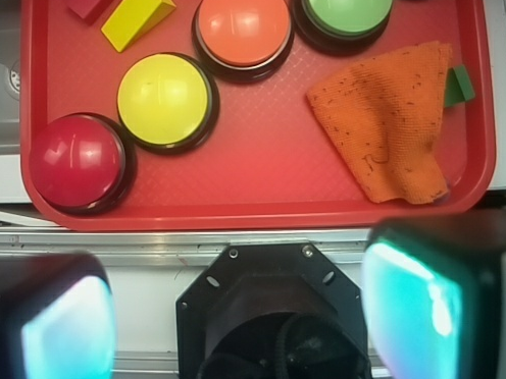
How wide does the hand have to open to take the cloth at (386, 123)?
A. 16.1 cm B. 5.5 cm C. 9.4 cm
C. 9.4 cm

Depth estimate for the cloth at (386, 123), please.
A. 13.1 cm B. 26.0 cm
B. 26.0 cm

How much is the distance from the orange button at (242, 21) to the cloth at (386, 123)?
A. 13.8 cm B. 22.1 cm
A. 13.8 cm

